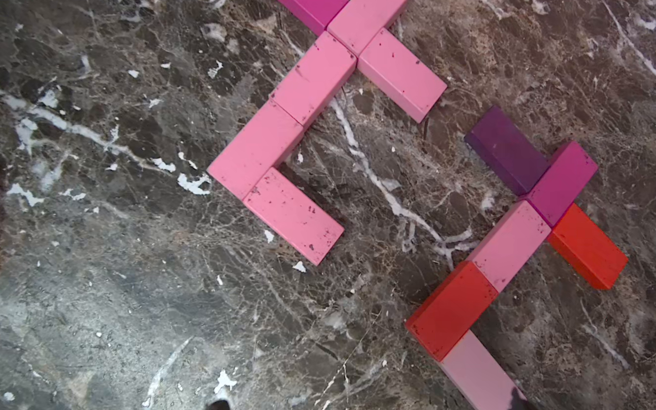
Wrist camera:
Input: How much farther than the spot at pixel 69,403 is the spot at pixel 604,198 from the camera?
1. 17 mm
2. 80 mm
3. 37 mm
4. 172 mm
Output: 3
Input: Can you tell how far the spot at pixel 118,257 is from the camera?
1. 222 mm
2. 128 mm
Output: 1
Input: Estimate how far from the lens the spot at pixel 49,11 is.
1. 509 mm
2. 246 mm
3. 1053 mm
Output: 2
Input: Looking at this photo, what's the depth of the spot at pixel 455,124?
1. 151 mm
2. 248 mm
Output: 2
